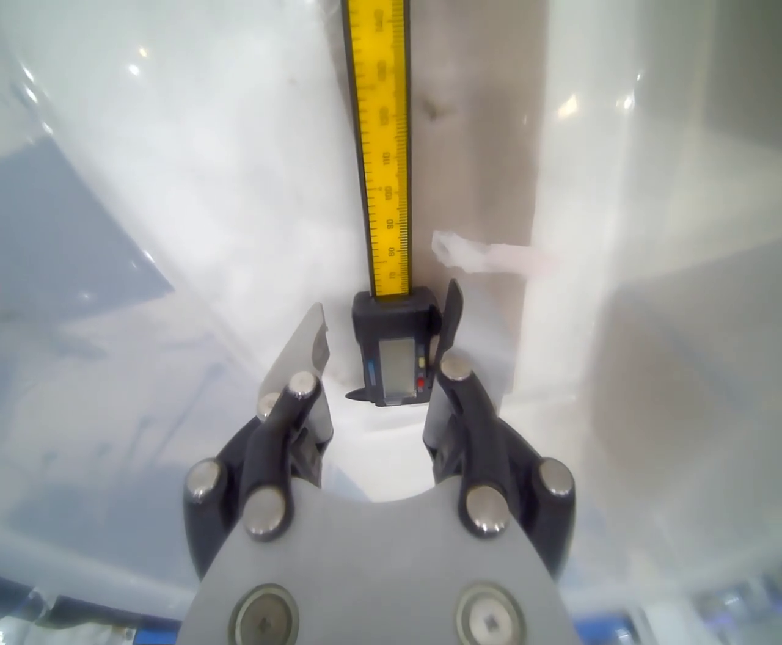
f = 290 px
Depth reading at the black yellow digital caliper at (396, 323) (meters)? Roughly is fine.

0.11

